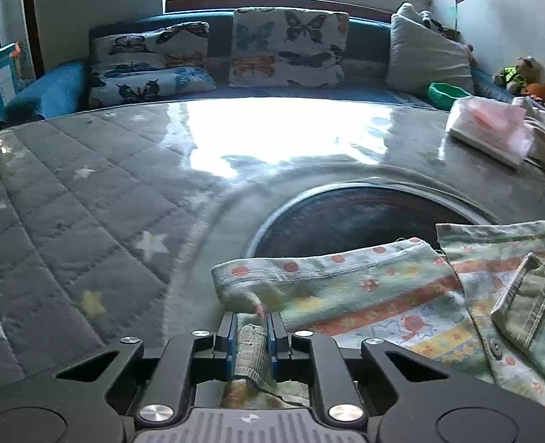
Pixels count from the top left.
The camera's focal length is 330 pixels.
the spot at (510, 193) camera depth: 31.4 cm
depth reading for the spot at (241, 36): 147.4 cm
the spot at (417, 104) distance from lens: 151.8 cm
